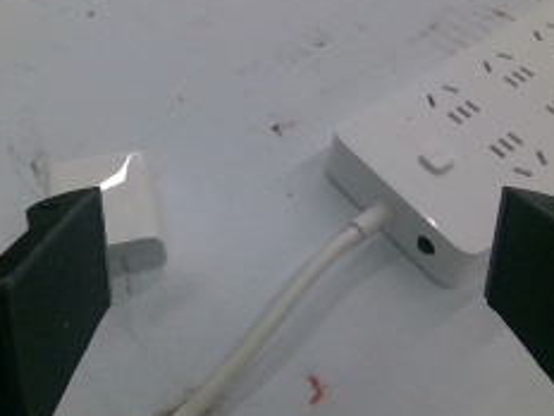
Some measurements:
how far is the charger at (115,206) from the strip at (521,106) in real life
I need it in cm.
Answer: I get 19.6 cm.
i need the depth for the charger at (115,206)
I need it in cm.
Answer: Approximately 21.8 cm.
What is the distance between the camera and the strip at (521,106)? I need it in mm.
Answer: It's about 255 mm away.
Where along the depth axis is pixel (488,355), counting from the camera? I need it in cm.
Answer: Estimated at 21.5 cm.
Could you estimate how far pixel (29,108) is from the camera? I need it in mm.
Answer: 284 mm or so.
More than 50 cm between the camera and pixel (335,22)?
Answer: Nope
